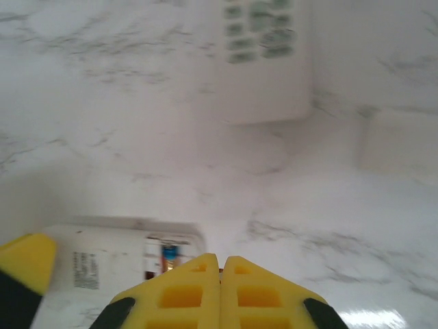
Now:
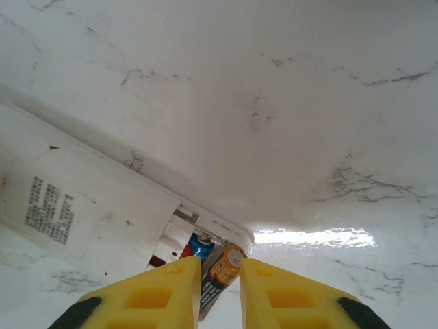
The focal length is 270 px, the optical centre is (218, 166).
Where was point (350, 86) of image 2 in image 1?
[248, 176]
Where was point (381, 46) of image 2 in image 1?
[259, 157]
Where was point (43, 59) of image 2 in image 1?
[92, 171]
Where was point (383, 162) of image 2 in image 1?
[273, 216]
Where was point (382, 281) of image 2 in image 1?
hidden
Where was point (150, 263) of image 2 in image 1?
hidden
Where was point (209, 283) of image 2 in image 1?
hidden
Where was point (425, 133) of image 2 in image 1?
[290, 199]
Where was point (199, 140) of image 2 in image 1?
[175, 211]
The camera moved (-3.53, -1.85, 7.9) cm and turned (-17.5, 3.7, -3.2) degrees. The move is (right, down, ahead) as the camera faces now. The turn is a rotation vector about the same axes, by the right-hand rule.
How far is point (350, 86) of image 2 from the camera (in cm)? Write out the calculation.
In image 1: (248, 176)
Lens distortion: small
Corrected for the turn = (248, 176) rotated by (17.5, -3.7, 3.2) degrees = (233, 93)
Disparity in x = 233 - 350 = -117 px
Pixels from centre = 233 - 218 = 15 px
Depth = (focal length · move right - pixels from centre · move ahead) / disparity = (270 · (-3.53) - 15 · 7.9) / (-117) = (-953.1 - 118.5) / (-117) = -1071.6 / (-117) = 9.2 cm
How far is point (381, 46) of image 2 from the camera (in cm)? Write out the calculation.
In image 1: (259, 157)
Lens distortion: small
Corrected for the turn = (259, 157) rotated by (17.5, -3.7, 3.2) degrees = (246, 73)
Disparity in x = 246 - 381 = -135 px
Pixels from centre = 246 - 218 = 28 px
Depth = (focal length · move right - pixels from centre · move ahead) / disparity = (270 · (-3.53) - 28 · 7.9) / (-135) = (-953.1 - 221.2) / (-135) = -1174.3 / (-135) = 8.7 cm
